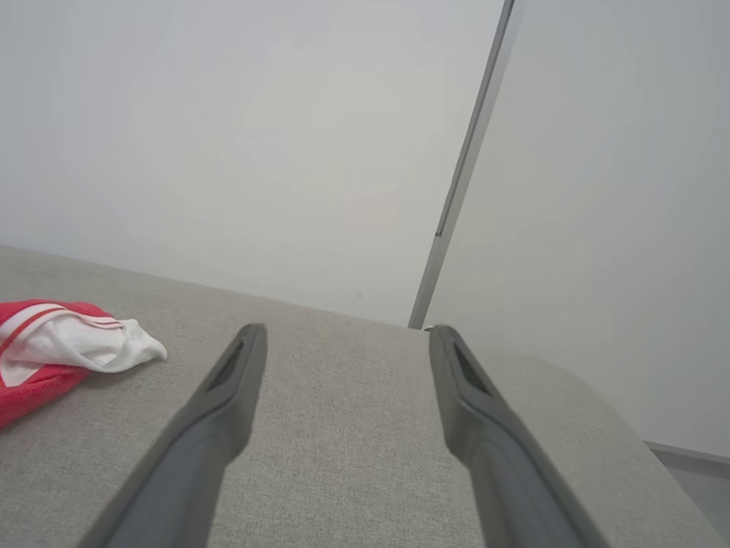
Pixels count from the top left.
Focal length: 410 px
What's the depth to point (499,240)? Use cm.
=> 69.9cm
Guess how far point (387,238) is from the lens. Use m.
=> 0.696m
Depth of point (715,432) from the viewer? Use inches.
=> 33.7in
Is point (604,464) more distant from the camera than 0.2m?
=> yes
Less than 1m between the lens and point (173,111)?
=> yes
